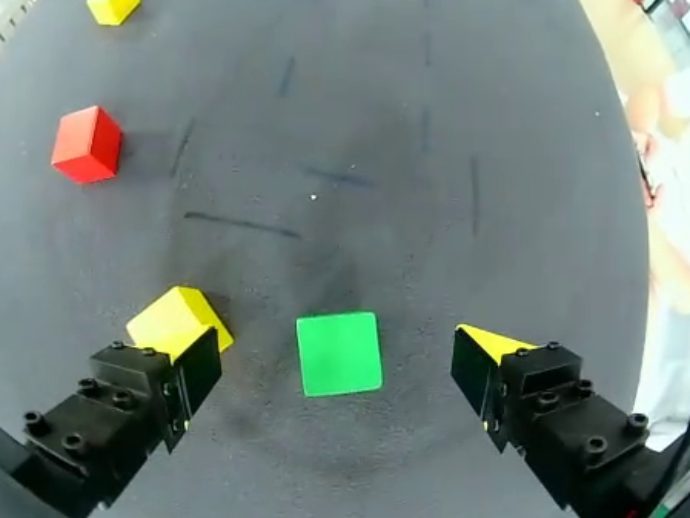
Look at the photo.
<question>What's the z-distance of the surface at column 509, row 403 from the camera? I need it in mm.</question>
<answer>~67 millimeters</answer>
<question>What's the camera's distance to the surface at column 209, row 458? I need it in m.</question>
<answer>~0.130 meters</answer>
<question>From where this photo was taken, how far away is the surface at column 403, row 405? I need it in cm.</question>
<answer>~14.5 centimeters</answer>
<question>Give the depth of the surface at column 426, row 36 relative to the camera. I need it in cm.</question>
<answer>~18.1 centimeters</answer>
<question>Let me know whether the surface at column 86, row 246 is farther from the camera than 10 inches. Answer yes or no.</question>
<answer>no</answer>
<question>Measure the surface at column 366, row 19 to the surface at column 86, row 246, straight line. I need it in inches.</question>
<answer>~9.0 inches</answer>
